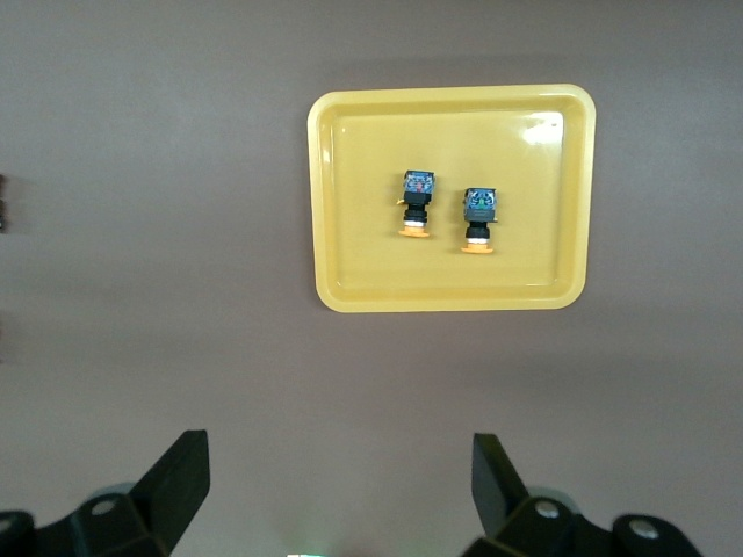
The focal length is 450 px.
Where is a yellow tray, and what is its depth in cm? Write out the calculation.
Pixel: (519, 139)
Edge pixels: (313, 202), (589, 195)
Apparent size = √((589 − 313)² + (202 − 195)²) = 276 px
Real size ≈ 32.9 cm
Distance from the camera = focal length × real size ÷ apparent size = 450 × 32.9 ÷ 276 = 53.6 cm
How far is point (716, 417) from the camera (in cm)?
60.2
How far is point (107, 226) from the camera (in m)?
0.587
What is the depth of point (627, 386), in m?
0.599
